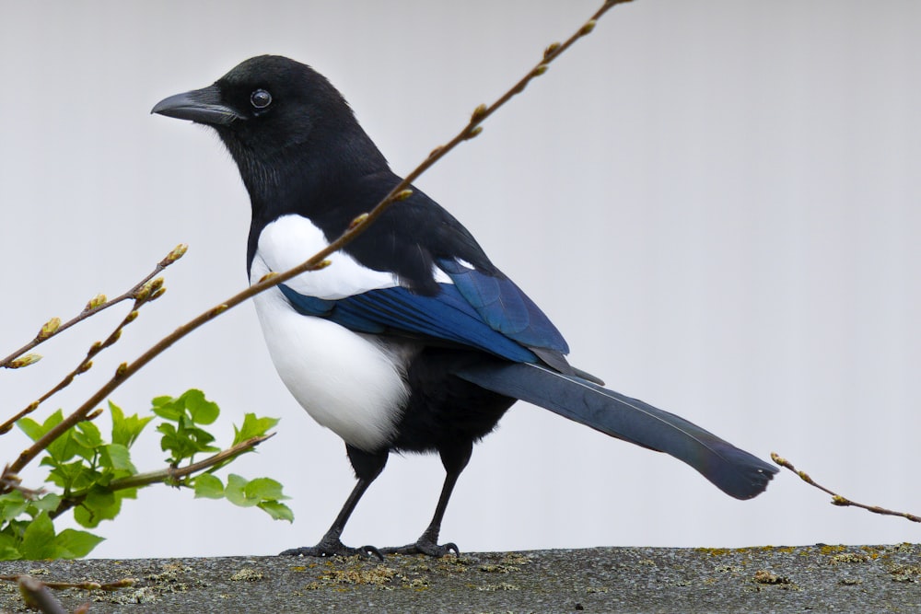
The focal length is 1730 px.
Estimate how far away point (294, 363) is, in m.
0.890
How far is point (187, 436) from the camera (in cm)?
81.8
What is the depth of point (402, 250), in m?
0.888
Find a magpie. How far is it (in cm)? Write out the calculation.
Location: (400, 304)
Endpoints: (169, 97), (750, 497)
Size in the image = sqrt((750 - 169)^2 + (497 - 97)^2) = 705 px
Real size ≈ 36.0 cm
Distance from the camera = focal length * real size / size in the image = 1730 * 36.0 / 705 = 88.3 cm
